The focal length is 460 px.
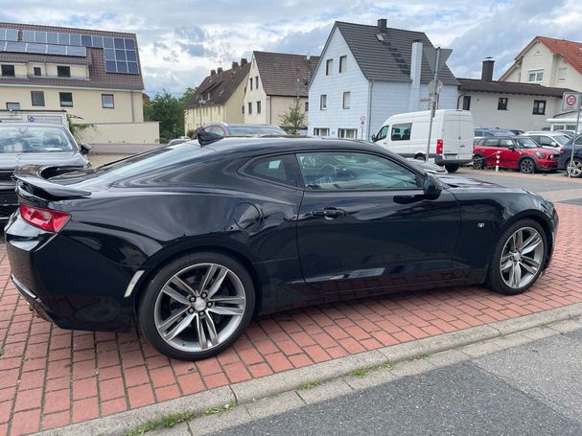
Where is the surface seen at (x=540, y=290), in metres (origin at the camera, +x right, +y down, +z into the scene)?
(2.46, 0.72, 4.55)

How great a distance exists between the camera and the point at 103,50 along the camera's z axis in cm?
4200

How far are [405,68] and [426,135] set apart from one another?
15817mm

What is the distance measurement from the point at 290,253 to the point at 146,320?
1.05 m

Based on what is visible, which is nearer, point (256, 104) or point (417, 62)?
point (417, 62)

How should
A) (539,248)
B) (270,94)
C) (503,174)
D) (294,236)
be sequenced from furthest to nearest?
(270,94)
(503,174)
(539,248)
(294,236)

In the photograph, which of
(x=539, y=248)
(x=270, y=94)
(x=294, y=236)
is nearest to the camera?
(x=294, y=236)

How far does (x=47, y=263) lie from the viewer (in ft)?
8.87

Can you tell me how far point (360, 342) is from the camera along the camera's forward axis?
3379 mm

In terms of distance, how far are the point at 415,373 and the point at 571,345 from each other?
137 cm

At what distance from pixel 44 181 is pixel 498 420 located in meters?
3.11

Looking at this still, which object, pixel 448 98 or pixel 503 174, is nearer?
pixel 503 174

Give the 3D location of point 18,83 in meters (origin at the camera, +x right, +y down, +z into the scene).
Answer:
(-23.01, -11.34, 39.03)

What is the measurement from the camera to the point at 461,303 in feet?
13.7

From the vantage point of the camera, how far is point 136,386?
2801mm

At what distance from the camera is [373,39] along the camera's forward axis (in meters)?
32.8

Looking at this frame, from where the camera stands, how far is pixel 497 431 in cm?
249

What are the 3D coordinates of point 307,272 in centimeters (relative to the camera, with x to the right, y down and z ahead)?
(12, 40, 337)

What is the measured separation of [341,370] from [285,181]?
1356 mm

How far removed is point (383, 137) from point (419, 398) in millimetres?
17393

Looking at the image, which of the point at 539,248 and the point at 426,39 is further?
the point at 426,39

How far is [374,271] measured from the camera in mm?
3625

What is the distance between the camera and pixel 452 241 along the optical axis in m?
3.91
